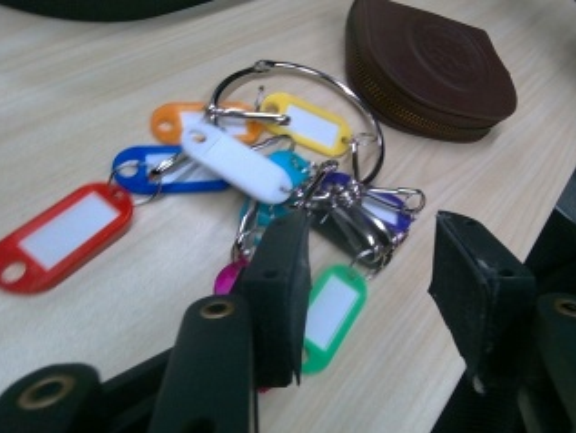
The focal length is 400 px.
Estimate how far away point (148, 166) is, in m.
0.157
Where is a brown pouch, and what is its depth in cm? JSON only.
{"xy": [426, 71], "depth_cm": 21.7}
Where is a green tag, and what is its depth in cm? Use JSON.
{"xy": [338, 295], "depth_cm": 16.7}
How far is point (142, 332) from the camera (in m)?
0.136
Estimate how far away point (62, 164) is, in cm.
14.8
